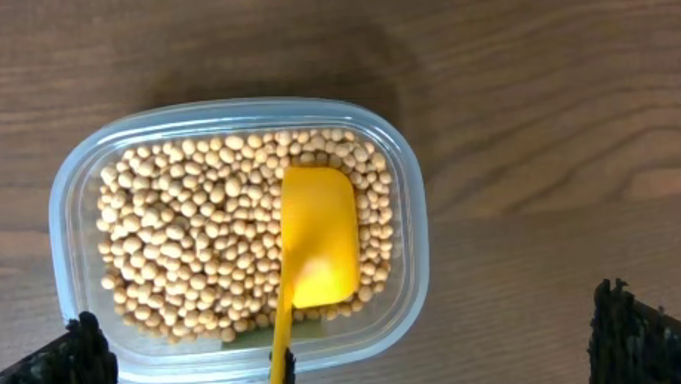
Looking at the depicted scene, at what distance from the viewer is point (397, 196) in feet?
0.749

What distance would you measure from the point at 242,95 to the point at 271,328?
0.130 metres

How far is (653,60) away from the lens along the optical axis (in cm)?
30.4

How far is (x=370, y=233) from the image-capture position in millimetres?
234

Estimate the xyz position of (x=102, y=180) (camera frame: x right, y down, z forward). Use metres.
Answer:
(-0.107, -0.005, 0.214)

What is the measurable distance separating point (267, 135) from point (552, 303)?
0.217 metres

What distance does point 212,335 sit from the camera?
0.223 meters

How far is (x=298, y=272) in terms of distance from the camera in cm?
20.9

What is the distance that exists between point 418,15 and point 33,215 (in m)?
0.250

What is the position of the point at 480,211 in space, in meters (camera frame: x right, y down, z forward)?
(0.087, 0.012, 0.300)

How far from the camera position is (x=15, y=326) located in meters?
0.274

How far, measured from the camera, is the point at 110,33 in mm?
262

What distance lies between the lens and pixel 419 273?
8.79 inches

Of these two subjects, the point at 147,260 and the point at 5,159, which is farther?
the point at 5,159

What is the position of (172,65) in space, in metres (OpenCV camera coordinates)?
(-0.095, -0.071, 0.268)

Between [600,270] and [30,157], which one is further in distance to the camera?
[600,270]

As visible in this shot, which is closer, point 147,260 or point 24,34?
point 147,260

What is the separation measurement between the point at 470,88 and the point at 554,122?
59 millimetres

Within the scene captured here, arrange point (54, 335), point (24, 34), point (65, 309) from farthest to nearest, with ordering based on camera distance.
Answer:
1. point (54, 335)
2. point (24, 34)
3. point (65, 309)

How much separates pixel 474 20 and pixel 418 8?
0.035 metres

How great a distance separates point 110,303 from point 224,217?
0.214ft

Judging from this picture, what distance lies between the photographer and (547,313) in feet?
1.028

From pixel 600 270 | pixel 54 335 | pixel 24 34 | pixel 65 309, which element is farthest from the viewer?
pixel 600 270
